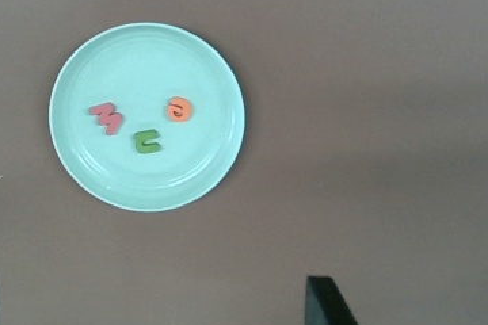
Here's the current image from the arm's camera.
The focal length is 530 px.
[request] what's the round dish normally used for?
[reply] It's normally used for serving or holding food.
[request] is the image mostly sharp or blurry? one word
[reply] Sharp
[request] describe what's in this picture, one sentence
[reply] A light turquoise plate holding three small pieces shaped like letters or numbers, in pink, green and orange, sits on a plain brownish-grey surface, with a dark object poking in at the bottom edge.
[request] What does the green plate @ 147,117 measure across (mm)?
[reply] ~200 millimetres
